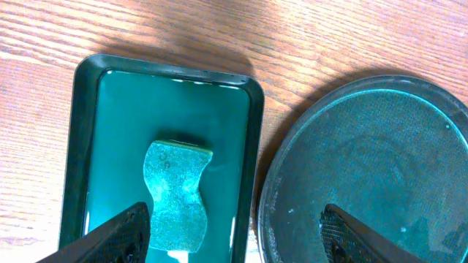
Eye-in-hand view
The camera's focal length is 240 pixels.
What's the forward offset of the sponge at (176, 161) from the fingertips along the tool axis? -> approximately 0.140 meters
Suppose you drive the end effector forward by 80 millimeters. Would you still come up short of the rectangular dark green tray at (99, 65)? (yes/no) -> yes
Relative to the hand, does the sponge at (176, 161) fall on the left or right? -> left
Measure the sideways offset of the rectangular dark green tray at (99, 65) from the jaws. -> 0.140 meters left
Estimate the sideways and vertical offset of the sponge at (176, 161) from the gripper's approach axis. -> 0.061 meters left, 0.065 meters down
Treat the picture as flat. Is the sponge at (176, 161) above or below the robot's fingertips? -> above
